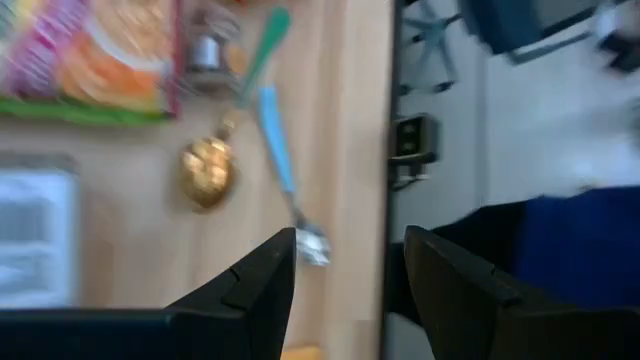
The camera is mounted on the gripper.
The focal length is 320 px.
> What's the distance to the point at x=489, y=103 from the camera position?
214.0 cm.
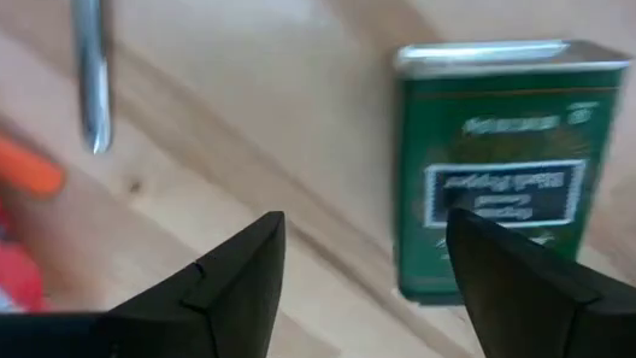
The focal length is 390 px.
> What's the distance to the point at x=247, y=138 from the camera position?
14.6 cm.
